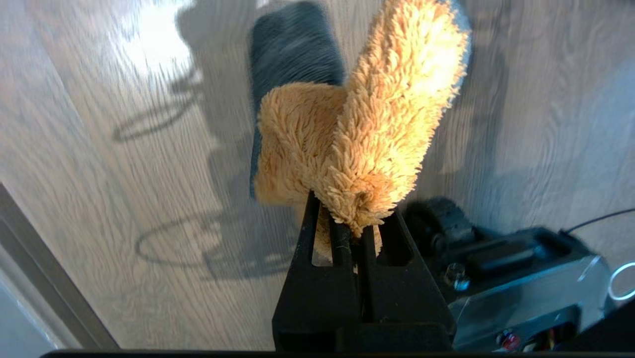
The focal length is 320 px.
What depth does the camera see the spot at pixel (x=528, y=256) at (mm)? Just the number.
445

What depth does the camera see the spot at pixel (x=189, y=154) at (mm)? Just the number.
492

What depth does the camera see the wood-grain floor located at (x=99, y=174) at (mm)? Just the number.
466

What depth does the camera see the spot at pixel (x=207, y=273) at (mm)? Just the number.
593

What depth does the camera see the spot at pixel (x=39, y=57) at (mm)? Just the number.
389

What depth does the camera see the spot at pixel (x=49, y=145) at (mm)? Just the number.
432

